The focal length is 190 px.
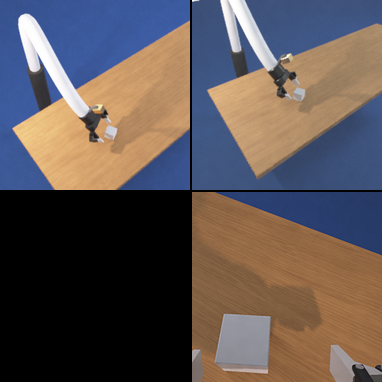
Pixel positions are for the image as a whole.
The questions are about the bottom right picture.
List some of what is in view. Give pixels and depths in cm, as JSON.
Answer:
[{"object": "block", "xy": [243, 343], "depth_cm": 15.1}]

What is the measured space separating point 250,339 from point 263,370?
3.1 cm

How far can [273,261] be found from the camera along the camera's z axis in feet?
0.84

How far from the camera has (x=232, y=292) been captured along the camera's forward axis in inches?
8.82

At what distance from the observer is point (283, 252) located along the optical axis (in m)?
0.27

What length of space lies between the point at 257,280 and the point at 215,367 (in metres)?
0.11

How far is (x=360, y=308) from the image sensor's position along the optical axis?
23.0cm

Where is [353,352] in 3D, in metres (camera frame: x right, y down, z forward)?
(0.067, 0.068, 0.201)

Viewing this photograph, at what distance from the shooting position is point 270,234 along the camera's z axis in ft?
0.92

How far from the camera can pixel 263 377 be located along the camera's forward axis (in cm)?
17.8

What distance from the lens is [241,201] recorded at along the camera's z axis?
4.301 ft

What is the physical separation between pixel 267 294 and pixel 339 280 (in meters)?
0.09

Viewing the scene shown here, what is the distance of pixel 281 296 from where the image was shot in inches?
8.95

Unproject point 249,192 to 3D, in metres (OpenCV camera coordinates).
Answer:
(-0.279, -0.692, 1.371)
